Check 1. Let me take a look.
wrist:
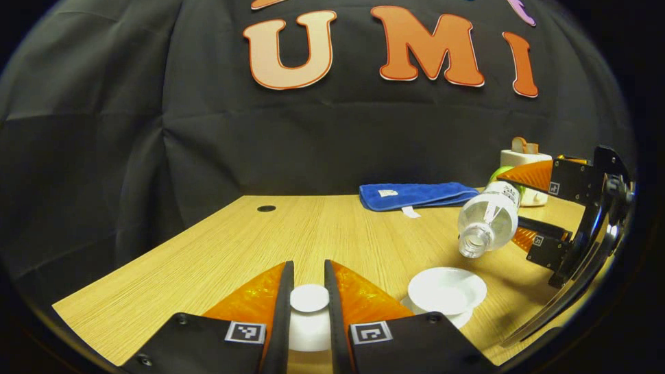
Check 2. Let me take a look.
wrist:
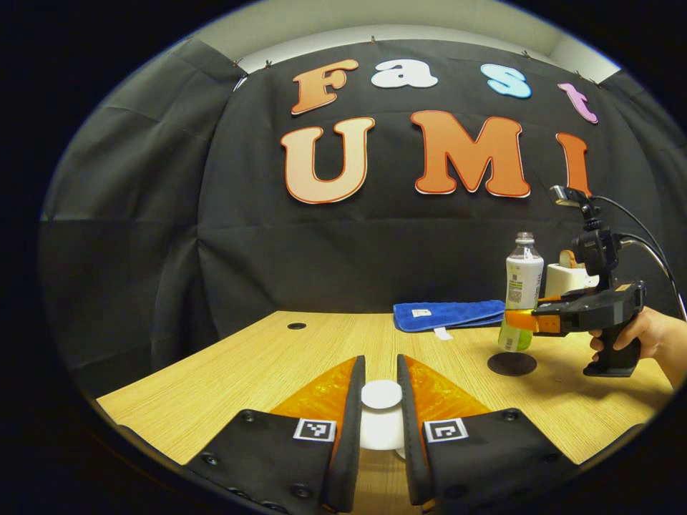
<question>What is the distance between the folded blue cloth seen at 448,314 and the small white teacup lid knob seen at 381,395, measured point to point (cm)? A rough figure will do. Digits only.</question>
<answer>53</answer>
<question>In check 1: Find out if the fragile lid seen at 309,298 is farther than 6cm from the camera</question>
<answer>Yes.</answer>
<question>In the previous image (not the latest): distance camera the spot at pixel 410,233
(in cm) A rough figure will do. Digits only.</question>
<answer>44</answer>
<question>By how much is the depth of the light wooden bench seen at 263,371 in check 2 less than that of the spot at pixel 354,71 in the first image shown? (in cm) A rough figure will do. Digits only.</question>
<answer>20</answer>
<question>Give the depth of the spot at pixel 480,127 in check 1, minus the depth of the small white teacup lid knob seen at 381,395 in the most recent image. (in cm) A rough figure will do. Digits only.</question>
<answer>48</answer>
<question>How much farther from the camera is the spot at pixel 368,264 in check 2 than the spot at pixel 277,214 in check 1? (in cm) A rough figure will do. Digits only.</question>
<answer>10</answer>
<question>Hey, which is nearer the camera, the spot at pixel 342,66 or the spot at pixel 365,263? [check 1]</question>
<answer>spot at pixel 365,263</answer>
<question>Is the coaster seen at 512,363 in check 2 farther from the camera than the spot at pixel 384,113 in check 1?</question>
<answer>No.</answer>
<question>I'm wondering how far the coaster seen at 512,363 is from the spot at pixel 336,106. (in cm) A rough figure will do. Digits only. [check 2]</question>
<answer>93</answer>
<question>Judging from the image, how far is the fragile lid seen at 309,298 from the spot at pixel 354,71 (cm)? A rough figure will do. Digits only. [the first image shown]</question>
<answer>66</answer>
